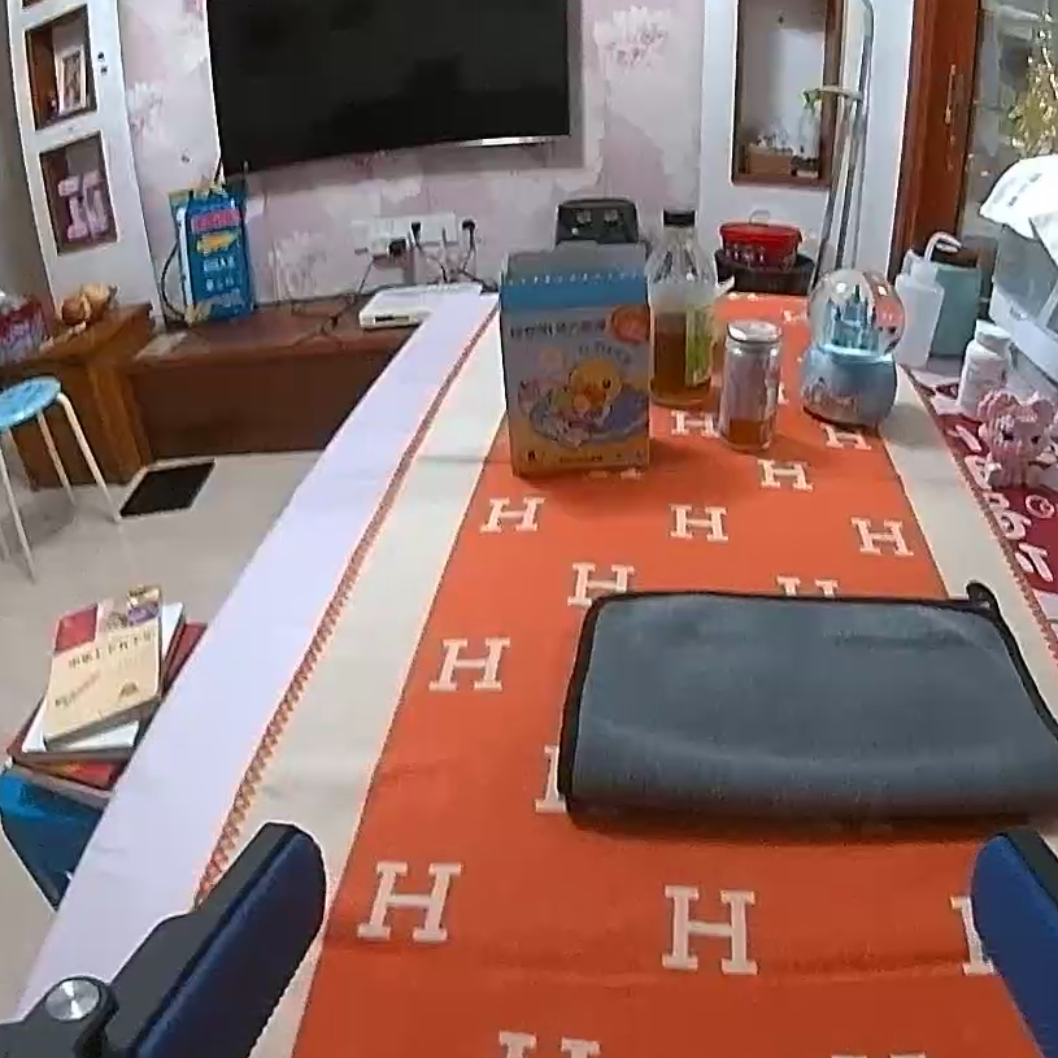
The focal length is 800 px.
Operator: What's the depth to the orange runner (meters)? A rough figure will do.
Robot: About 0.33 m.
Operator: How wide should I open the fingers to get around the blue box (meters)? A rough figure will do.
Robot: About 0.12 m.
